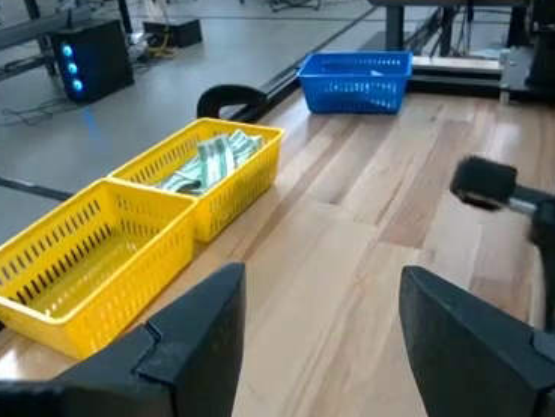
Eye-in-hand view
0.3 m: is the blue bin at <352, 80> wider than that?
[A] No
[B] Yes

A

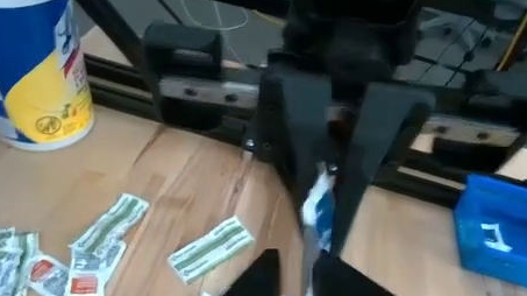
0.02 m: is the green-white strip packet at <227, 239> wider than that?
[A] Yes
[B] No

A

